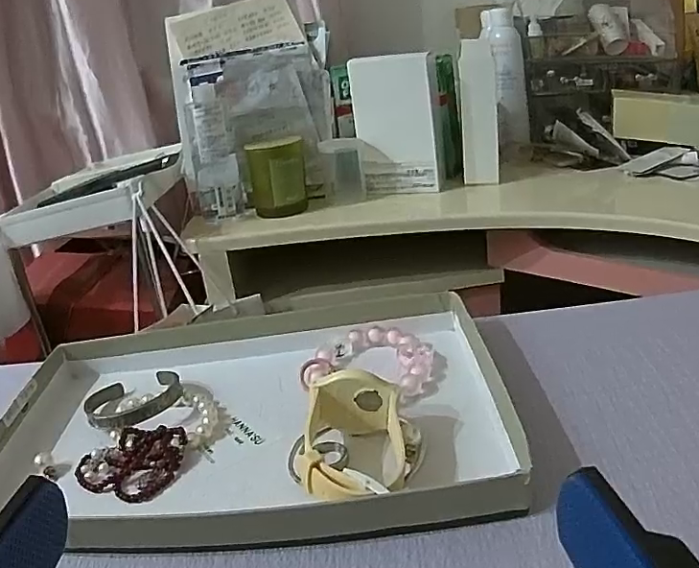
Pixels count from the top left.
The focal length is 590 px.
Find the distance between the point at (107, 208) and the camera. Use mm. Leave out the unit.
662
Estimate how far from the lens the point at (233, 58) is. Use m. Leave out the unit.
0.797
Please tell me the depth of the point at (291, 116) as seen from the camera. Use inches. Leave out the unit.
30.2
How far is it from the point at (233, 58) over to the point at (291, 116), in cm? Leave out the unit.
13.7
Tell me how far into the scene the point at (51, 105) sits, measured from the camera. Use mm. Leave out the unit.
995
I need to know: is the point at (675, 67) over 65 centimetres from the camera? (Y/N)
Y
